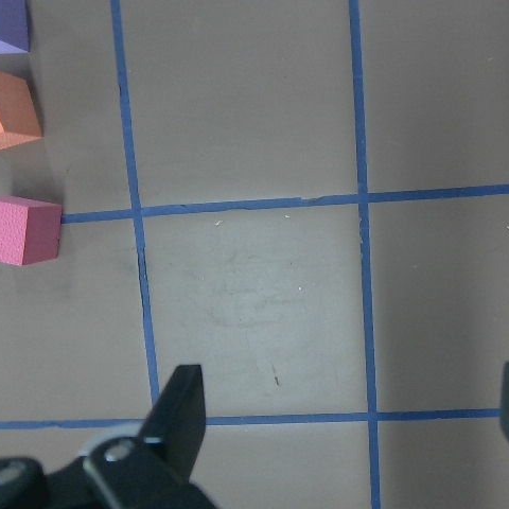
forward gap from the gripper tips along the gripper's pointing direction to the pinkish-red block seen at (14, 230): 31.6cm
the pinkish-red block seen at (14, 230) lateral position vs fingertips: 31.0cm to the left
